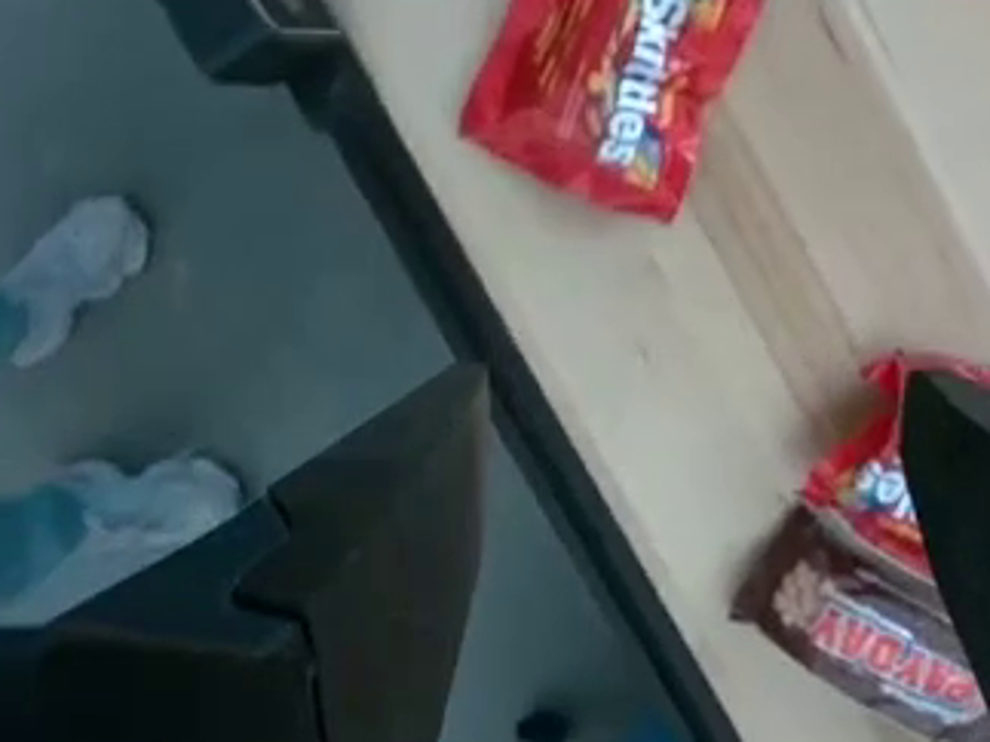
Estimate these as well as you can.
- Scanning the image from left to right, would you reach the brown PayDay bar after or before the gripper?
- After.
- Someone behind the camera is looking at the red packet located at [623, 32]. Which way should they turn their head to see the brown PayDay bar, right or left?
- Right.
